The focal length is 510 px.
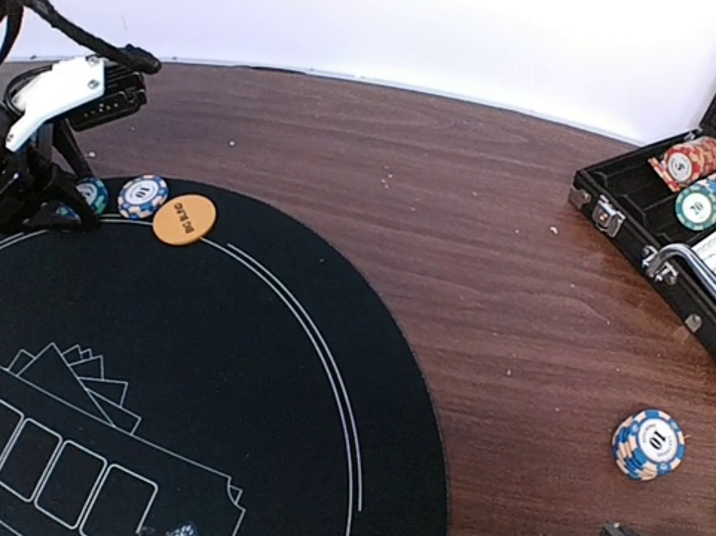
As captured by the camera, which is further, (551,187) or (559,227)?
(551,187)

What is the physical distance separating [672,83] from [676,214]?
151 mm

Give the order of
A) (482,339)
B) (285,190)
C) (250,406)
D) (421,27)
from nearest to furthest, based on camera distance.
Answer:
(250,406) < (482,339) < (285,190) < (421,27)

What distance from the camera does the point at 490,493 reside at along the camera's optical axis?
24.6cm

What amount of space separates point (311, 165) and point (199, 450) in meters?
0.244

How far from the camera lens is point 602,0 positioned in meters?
0.384

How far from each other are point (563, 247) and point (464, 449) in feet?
0.591

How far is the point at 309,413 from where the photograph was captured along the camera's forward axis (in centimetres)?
27.1

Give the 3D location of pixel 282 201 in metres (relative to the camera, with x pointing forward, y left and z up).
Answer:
(0.380, 0.057, 0.051)

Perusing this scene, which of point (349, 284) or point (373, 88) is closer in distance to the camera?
point (349, 284)

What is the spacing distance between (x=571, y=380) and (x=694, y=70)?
35.1cm

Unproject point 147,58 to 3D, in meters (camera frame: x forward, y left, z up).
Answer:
(0.280, 0.132, 0.132)

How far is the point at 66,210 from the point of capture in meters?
0.336

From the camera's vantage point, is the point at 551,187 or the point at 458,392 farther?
the point at 551,187

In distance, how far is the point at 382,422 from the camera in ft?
0.883

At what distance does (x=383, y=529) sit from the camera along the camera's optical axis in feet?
0.757

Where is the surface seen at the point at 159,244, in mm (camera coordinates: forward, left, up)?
(348, 144, 18)

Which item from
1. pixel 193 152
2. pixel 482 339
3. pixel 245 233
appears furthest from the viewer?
pixel 193 152

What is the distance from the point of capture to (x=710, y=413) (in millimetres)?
271

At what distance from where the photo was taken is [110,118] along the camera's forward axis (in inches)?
11.37

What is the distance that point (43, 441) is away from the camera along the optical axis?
0.818 feet

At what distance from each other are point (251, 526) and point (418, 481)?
0.296 feet

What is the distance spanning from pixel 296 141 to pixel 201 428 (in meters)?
0.261
